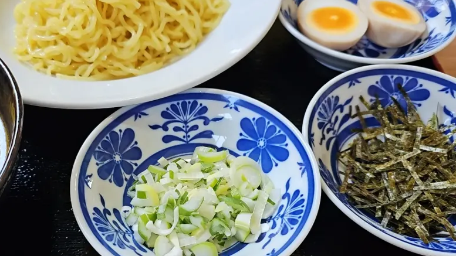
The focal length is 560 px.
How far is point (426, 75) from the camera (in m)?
0.312
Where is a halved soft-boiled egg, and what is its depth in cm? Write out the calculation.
Location: (331, 21)
Opposite edges: (297, 10), (365, 32)
Apparent size = √((365 - 297)² + (32 - 10)²) = 71 px
Actual size ≈ 4.5 cm
Depth = focal length × actual size / apparent size = 560 × 4.5 / 71 = 35.5 cm
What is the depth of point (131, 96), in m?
0.292
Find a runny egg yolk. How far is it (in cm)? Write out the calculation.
Location: (334, 19)
Opposite edges: (310, 17), (357, 21)
Apparent size = √((357 - 310)² + (21 - 17)²) = 47 px
Actual size ≈ 3.0 cm
Depth = focal length × actual size / apparent size = 560 × 3.0 / 47 = 35.7 cm
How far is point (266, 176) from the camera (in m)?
0.286
